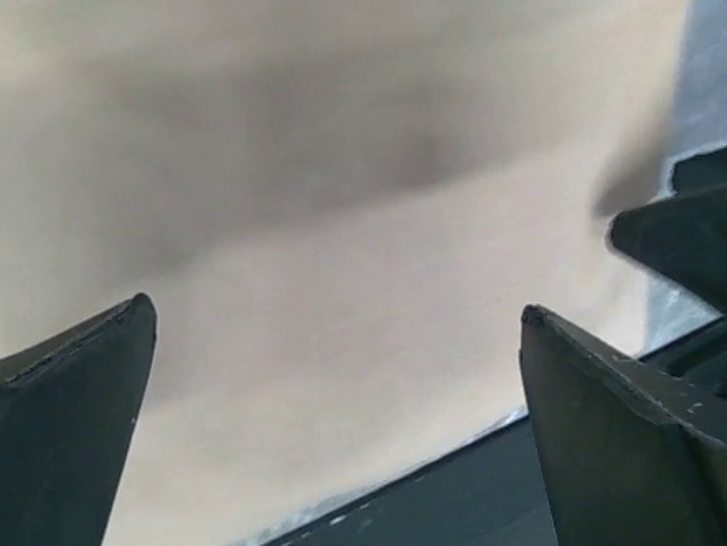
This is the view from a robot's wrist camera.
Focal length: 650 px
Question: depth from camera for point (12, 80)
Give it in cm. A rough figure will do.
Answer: In this image, the depth of point (12, 80) is roughly 16 centimeters.

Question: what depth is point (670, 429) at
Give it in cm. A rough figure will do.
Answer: The picture puts point (670, 429) at a depth of 8 centimeters.

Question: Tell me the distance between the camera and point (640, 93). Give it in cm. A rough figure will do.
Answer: The estimated depth of point (640, 93) from the camera is 26 centimeters.

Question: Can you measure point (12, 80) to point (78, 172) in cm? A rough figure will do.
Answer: In the real scene, point (12, 80) and point (78, 172) are separated by 3 centimeters, point to point.

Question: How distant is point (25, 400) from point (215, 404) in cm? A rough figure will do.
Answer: The distance separating point (215, 404) and point (25, 400) is roughly 15 centimeters.

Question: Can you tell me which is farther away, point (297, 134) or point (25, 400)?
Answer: Out of point (297, 134) and point (25, 400), the one further from the camera is point (297, 134).

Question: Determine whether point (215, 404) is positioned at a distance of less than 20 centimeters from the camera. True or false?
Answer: False

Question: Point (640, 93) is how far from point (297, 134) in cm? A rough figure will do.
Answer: From point (297, 134) to point (640, 93) it is 15 centimeters.

